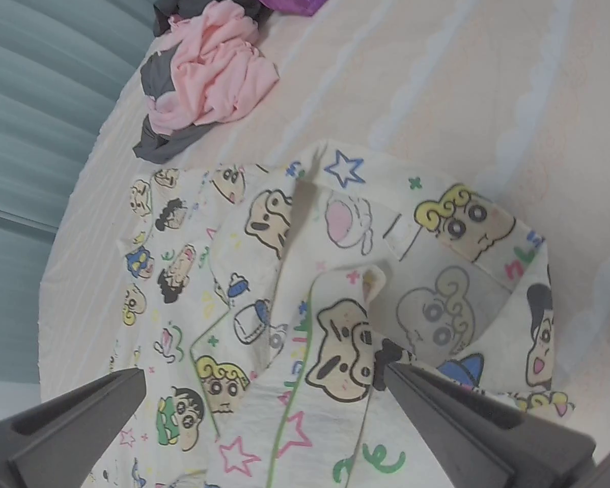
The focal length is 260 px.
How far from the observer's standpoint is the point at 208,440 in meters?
0.166

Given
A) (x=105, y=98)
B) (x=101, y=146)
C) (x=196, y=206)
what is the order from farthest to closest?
1. (x=105, y=98)
2. (x=101, y=146)
3. (x=196, y=206)

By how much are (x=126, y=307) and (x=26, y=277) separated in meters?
1.624

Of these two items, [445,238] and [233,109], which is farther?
[233,109]

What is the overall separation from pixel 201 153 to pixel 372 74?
20.9 centimetres

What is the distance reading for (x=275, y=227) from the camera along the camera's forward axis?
17.0 cm

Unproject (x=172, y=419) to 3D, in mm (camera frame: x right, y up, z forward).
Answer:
(-112, -158, 189)

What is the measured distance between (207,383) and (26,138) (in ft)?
4.963

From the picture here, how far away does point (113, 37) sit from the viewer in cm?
83.4

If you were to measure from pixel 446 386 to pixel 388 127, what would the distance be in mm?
154

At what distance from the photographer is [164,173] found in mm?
293

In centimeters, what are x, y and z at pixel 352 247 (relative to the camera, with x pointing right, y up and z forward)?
(2.9, -0.2, 15.9)

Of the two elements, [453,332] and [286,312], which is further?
[286,312]

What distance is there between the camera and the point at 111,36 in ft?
2.716

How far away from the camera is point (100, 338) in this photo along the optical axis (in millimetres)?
337

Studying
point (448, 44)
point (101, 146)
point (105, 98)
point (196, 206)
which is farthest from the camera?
point (105, 98)

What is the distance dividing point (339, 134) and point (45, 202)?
1.599 m

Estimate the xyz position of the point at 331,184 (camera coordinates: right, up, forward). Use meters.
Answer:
(0.018, 0.039, 0.173)

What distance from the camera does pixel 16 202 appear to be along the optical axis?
854mm

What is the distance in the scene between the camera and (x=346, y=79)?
198mm

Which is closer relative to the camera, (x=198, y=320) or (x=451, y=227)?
(x=451, y=227)

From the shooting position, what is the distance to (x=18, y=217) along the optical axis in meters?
0.886

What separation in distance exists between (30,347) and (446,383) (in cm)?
240.0
